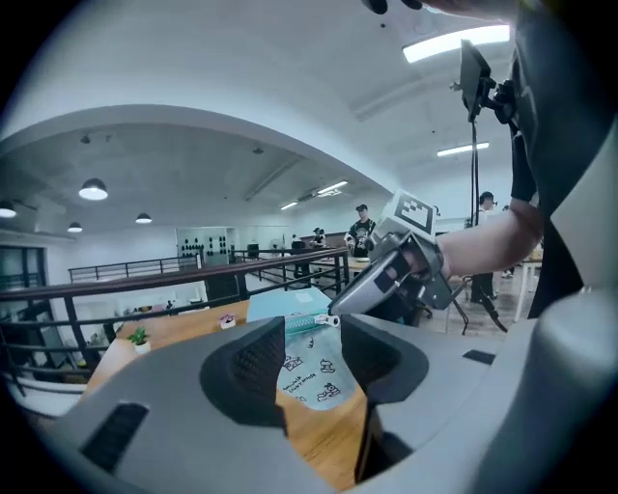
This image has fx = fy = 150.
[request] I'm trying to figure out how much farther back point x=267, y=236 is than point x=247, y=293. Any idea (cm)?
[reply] 498.6 cm
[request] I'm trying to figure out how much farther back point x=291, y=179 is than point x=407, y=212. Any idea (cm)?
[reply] 454.1 cm
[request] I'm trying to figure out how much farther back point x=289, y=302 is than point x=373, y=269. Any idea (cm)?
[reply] 39.3 cm
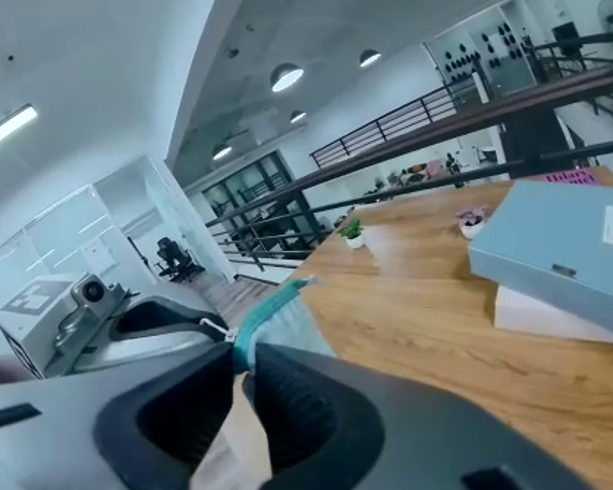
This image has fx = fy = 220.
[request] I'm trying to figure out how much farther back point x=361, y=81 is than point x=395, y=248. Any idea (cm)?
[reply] 463.4 cm
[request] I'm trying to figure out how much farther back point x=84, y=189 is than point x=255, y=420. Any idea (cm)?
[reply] 151.7 cm
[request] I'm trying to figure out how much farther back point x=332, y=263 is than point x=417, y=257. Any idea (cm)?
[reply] 18.9 cm
